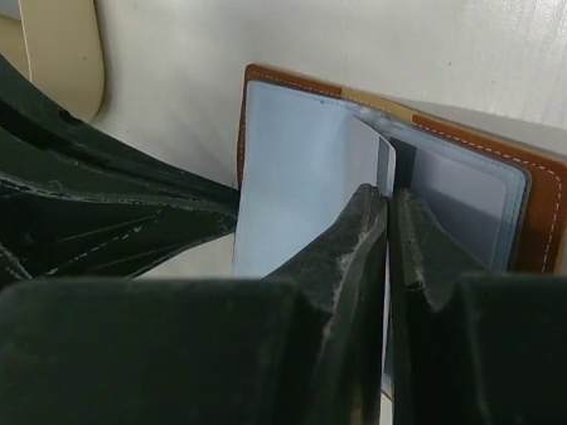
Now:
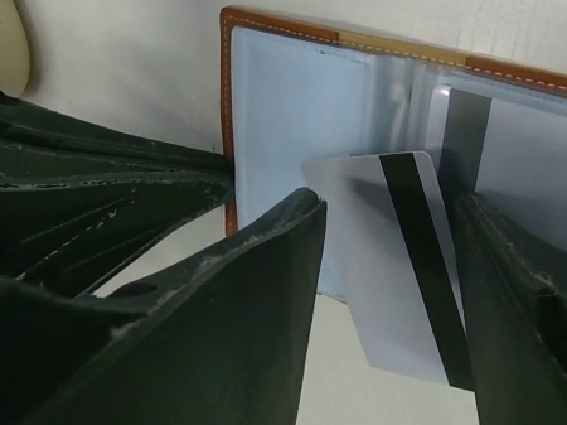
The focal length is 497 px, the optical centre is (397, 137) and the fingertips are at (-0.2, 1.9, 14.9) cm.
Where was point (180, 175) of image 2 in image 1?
[200, 204]
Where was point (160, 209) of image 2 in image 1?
[177, 231]
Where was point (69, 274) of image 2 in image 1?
[92, 274]
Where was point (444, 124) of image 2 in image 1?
[394, 170]
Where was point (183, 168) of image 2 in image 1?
[203, 198]
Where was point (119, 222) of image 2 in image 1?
[141, 237]
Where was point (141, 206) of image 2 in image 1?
[162, 225]
